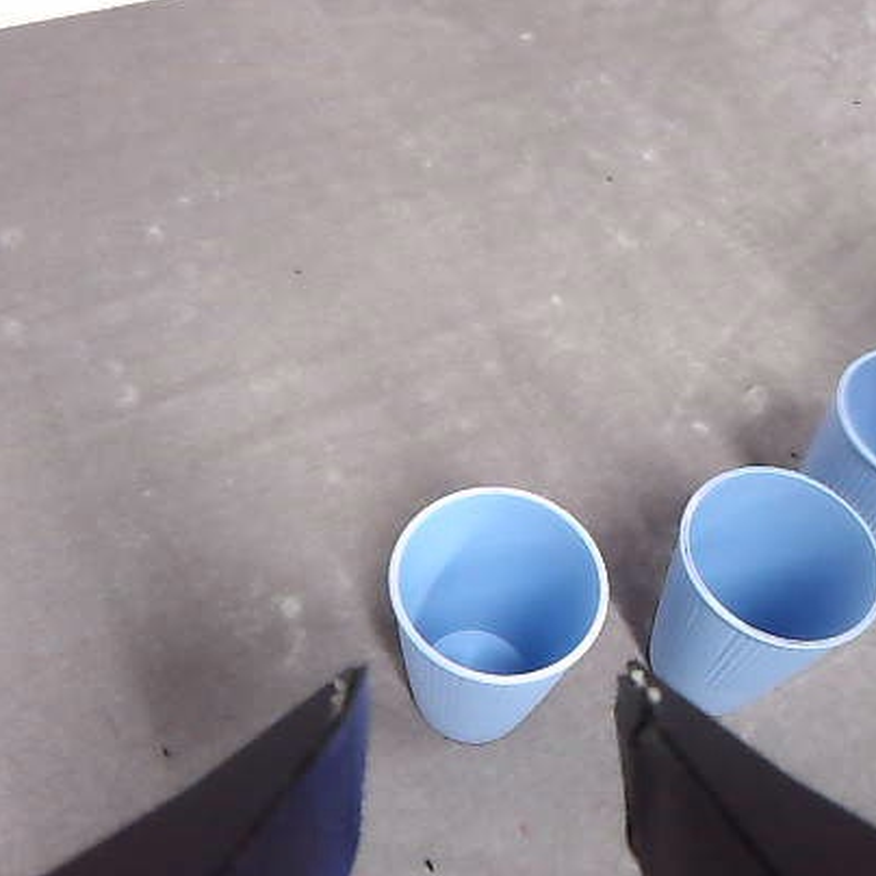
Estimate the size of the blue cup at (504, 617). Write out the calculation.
Real size ≈ 9.1 cm
Opposite edges: (472, 488), (528, 711)
Apparent size = √((528 − 472)² + (711 − 488)²) = 230 px
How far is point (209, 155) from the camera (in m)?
0.638
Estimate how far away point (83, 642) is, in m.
0.451
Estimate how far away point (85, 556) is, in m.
0.475
